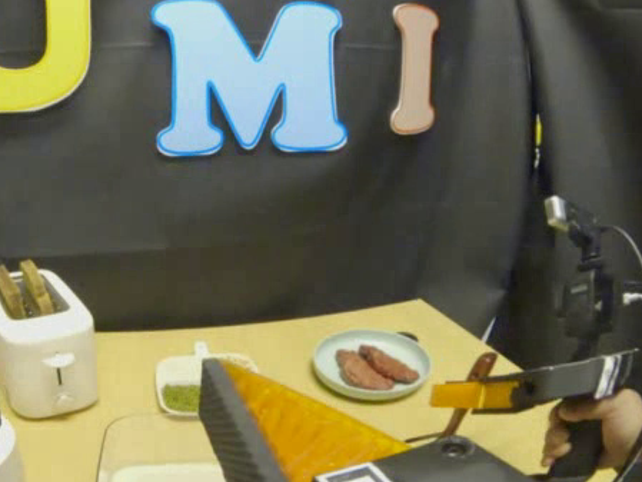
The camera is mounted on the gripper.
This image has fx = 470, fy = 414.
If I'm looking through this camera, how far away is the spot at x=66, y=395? 545 mm.
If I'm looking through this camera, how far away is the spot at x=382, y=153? 978 mm.
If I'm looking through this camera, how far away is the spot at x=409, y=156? 1015 mm.
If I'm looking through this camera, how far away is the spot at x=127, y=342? 800 mm.
